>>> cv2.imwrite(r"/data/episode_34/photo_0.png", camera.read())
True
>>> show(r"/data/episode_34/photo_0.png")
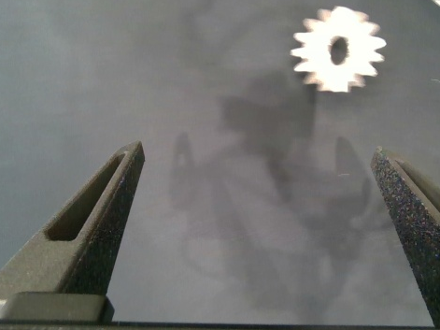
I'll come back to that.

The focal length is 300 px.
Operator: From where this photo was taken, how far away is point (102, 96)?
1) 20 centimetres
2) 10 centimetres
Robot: 1)
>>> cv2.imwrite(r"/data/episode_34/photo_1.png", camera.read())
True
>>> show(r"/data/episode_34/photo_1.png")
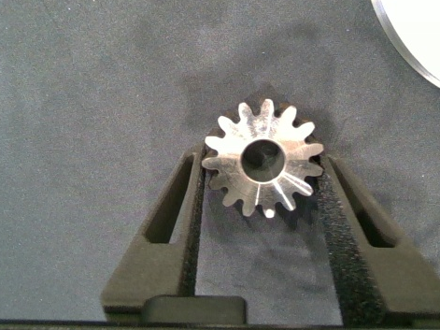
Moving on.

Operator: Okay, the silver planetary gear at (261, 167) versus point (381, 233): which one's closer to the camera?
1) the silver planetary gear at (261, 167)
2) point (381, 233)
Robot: 2)
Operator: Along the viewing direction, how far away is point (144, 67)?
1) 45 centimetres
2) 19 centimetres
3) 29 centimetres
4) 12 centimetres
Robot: 4)
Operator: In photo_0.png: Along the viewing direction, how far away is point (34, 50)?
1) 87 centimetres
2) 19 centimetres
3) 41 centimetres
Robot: 2)
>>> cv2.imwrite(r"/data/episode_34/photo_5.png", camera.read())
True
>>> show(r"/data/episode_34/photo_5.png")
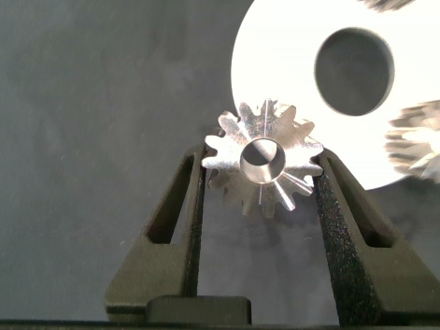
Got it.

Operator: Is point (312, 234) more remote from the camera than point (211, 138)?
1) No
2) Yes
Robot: 2)
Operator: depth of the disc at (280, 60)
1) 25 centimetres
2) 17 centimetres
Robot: 2)
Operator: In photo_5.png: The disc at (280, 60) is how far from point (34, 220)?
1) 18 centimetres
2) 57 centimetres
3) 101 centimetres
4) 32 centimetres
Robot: 1)
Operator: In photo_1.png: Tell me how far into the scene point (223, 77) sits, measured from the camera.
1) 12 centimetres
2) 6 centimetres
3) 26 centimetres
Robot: 1)
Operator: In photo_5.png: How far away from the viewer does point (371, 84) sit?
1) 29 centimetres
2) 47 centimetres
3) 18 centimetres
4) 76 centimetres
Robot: 3)
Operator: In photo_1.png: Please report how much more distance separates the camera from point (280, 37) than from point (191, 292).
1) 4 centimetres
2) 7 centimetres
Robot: 1)
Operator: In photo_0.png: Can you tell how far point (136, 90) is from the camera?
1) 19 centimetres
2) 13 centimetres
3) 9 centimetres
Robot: 1)
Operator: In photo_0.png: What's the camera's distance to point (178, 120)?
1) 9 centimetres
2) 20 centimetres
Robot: 2)
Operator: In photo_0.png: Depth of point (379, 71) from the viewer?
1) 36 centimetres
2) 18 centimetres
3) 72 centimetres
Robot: 2)
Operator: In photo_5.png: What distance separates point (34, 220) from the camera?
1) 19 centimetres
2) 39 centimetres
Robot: 1)
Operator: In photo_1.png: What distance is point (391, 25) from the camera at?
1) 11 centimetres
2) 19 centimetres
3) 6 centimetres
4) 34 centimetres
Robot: 1)
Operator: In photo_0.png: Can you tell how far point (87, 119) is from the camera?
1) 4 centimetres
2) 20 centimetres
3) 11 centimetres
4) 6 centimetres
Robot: 2)
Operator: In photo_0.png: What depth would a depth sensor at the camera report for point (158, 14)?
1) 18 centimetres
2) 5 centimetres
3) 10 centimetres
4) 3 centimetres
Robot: 1)
